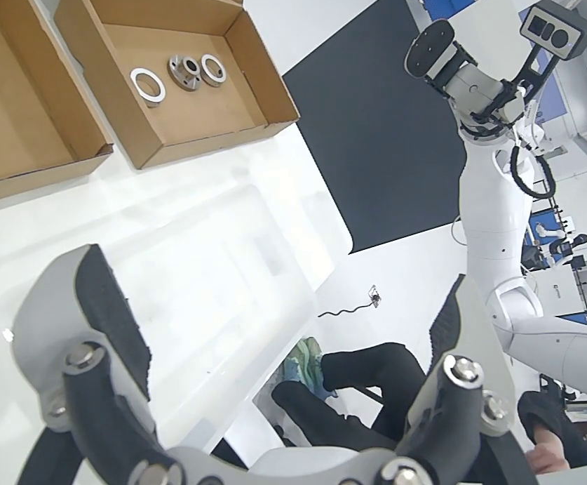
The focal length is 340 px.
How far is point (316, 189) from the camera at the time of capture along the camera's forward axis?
726 mm

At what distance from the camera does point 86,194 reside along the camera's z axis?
0.36 meters

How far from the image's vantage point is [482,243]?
0.55m

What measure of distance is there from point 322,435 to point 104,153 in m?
0.99

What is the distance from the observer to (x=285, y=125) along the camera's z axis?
23.78 inches

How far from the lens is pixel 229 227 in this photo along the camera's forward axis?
0.51 m

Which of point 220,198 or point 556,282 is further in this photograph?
point 556,282

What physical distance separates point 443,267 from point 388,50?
2.96m

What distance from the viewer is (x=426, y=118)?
1.08 meters

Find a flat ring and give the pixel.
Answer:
(148, 83)

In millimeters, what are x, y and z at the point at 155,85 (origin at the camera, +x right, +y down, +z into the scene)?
(-193, -218, 464)

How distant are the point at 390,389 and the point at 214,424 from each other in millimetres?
960

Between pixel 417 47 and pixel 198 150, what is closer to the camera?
pixel 417 47

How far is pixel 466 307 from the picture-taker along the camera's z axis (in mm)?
105

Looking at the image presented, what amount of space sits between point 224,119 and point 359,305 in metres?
1.70

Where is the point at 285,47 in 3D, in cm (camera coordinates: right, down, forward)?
(-5.8, -144.8, 253.0)

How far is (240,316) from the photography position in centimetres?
47.2

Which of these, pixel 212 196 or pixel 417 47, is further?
pixel 212 196
